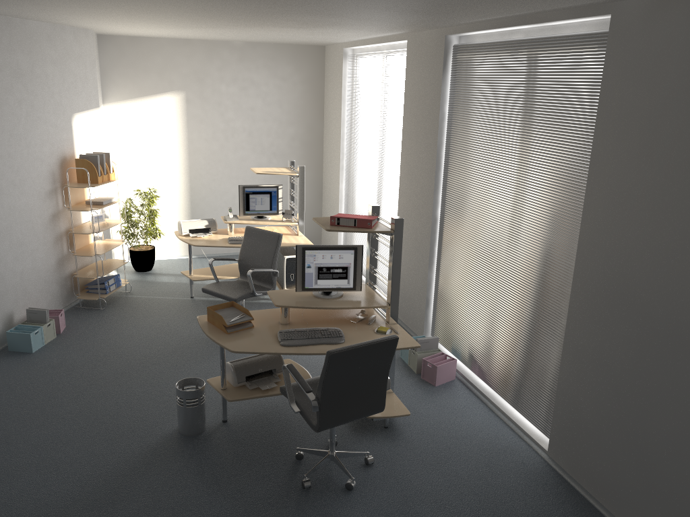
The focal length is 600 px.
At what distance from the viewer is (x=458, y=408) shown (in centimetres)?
485

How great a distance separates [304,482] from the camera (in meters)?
3.81

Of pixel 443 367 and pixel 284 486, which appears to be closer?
pixel 284 486

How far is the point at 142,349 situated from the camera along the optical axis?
18.7 ft

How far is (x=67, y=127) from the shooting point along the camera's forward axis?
6.44 metres

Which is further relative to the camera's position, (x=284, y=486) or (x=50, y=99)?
(x=50, y=99)

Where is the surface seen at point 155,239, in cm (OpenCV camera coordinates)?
(-254, -25, 801)

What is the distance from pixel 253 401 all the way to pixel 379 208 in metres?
1.87

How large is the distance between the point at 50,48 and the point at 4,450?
4.01m

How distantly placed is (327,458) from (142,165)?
218 inches

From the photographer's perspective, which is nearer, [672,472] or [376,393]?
[672,472]

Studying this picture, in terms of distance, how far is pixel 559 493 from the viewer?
12.7ft

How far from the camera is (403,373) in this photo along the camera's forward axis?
5.40 metres

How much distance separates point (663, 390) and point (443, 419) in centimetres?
182

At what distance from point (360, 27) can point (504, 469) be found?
394 cm

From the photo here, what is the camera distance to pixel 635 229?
334 cm

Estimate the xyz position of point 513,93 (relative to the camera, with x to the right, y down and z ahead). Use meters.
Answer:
(1.25, -1.23, 4.46)

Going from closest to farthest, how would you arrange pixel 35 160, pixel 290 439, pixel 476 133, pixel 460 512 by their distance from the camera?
1. pixel 460 512
2. pixel 290 439
3. pixel 476 133
4. pixel 35 160

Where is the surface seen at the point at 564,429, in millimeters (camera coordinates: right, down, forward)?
(1479, 1152, 4030)

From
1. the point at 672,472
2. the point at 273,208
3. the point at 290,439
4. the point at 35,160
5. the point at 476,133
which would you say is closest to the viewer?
the point at 672,472

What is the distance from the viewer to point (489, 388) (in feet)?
16.7

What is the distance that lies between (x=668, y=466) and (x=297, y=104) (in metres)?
6.74

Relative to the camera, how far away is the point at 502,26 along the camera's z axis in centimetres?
441
